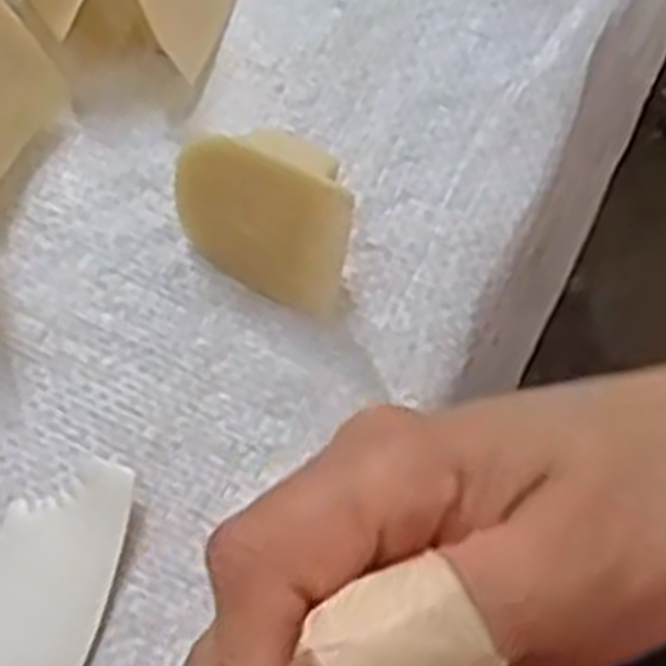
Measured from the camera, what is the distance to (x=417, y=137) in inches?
13.33

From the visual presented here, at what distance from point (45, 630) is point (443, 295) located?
0.13 metres

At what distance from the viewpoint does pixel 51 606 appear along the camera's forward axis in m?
0.28

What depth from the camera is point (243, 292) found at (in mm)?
312

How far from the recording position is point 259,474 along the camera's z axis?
29.6 cm

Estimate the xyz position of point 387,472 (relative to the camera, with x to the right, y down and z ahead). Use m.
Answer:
(0.009, 0.022, 0.202)

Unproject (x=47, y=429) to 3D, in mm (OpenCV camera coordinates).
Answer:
(-68, 23, 296)

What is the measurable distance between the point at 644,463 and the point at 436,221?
4.99 inches

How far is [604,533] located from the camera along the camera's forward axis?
0.20m

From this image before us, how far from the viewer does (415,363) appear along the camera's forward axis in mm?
310

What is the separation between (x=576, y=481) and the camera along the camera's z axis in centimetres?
20.7

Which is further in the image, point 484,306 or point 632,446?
point 484,306

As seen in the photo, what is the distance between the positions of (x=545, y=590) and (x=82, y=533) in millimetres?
125

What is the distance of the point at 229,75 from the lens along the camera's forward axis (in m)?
0.34

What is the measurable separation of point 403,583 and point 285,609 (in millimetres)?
18

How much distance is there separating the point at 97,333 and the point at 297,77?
91mm

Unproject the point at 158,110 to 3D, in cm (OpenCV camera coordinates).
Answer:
(-4.7, -5.9, 33.6)

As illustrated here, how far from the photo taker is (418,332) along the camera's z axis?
31.4cm

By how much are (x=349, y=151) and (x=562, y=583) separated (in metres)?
0.17
